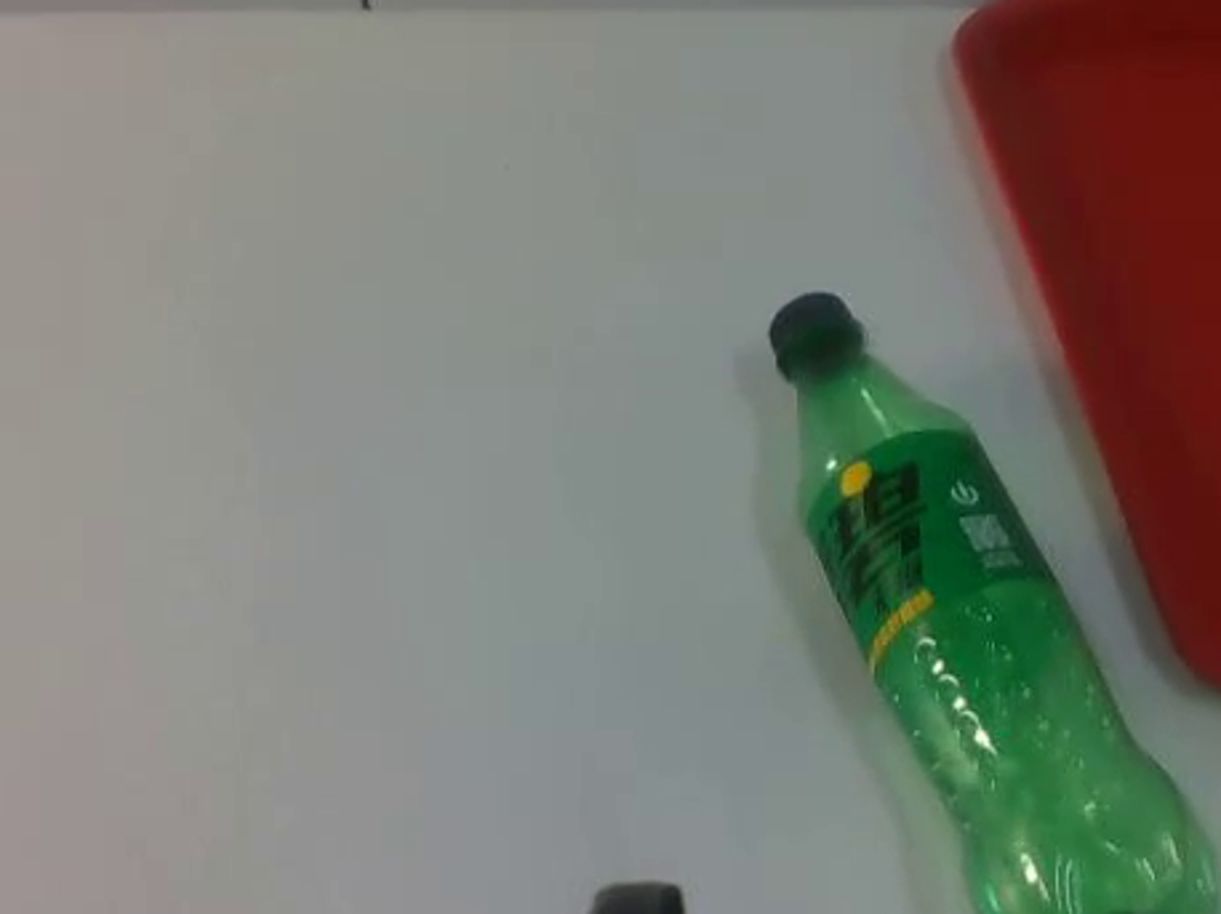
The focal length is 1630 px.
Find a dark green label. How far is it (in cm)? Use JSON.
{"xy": [915, 552], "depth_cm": 46.1}
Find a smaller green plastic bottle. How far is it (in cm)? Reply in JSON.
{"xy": [977, 656], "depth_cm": 44.6}
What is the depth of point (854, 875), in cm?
46.0
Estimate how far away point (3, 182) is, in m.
0.627
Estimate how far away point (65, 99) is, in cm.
65.9
